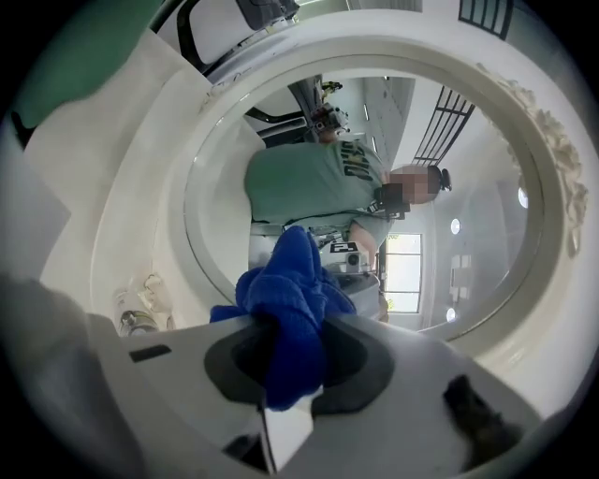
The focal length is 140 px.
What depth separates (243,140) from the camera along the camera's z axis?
1.919ft

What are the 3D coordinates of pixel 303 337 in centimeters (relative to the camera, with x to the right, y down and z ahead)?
(0.1, 6.4, 8.1)

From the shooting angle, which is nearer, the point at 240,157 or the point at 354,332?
the point at 354,332

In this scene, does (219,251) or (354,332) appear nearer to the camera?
(354,332)

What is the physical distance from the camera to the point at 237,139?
54.0 cm

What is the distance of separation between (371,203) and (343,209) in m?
0.12

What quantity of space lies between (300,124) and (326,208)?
1.893 ft

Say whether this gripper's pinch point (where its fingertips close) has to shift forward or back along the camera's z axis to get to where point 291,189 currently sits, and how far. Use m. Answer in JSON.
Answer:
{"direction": "forward", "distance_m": 0.499}

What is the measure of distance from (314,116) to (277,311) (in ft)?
2.32

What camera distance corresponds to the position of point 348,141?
594mm

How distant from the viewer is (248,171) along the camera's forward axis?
63.7cm

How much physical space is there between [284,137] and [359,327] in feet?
3.35

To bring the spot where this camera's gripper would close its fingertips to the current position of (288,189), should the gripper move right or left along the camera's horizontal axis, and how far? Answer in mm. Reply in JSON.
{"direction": "left", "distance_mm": 53}

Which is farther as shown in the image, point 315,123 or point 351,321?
point 315,123

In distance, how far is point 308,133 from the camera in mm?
774

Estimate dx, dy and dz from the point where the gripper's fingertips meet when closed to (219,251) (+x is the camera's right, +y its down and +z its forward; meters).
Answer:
(-0.303, -0.008, 0.379)

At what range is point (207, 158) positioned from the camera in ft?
0.85

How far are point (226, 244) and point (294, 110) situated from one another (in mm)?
797

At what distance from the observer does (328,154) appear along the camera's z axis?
1.858 ft

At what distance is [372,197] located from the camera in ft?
1.82

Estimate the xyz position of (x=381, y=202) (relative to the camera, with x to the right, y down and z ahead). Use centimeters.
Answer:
(30.6, -14.2, 49.7)

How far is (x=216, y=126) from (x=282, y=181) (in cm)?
39.0

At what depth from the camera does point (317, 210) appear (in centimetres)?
61.9

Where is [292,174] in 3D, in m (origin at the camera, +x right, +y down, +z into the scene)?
(-0.043, -0.288, 0.594)

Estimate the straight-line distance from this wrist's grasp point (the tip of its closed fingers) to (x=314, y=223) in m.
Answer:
0.59

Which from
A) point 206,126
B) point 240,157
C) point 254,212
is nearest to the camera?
point 206,126

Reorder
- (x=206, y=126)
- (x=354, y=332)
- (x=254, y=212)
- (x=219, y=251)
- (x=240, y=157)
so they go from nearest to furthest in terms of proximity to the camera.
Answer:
(x=354, y=332)
(x=206, y=126)
(x=219, y=251)
(x=240, y=157)
(x=254, y=212)
